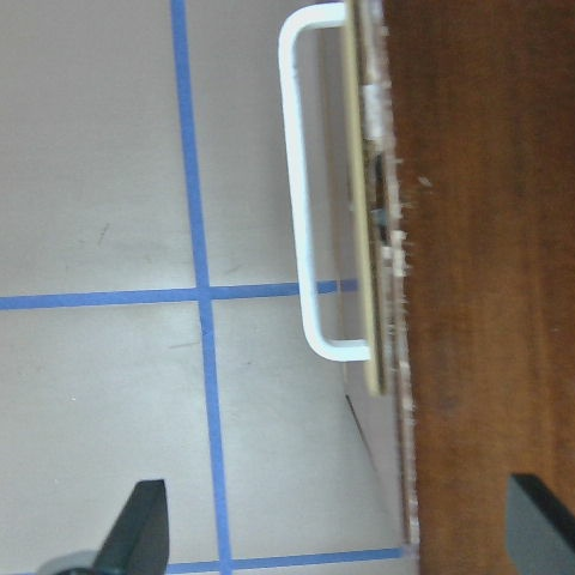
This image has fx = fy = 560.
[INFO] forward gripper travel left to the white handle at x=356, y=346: 11.5 cm
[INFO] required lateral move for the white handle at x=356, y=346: right
